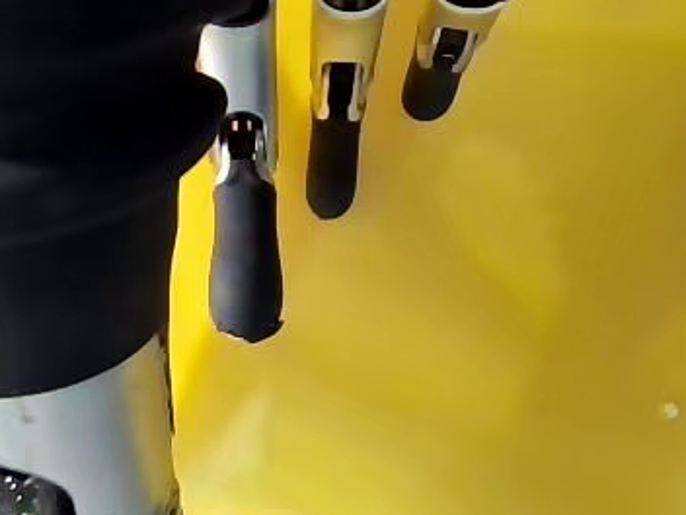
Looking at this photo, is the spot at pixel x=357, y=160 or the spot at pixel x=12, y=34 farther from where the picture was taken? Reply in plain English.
Of the spot at pixel x=357, y=160 and the spot at pixel x=12, y=34, the one with the larger depth is the spot at pixel x=357, y=160.

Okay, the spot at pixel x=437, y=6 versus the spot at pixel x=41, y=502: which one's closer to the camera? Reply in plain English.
Comparing how far the spot at pixel x=437, y=6 and the spot at pixel x=41, y=502 are from the camera, the nearer is the spot at pixel x=41, y=502.

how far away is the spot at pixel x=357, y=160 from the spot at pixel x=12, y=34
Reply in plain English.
Measured point to point, the spot at pixel x=12, y=34 and the spot at pixel x=357, y=160 are 109 mm apart.

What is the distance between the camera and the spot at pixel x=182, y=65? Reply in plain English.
The distance between the lens and the spot at pixel x=182, y=65 is 53 mm.

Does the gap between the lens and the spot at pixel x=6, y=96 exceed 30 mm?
Yes

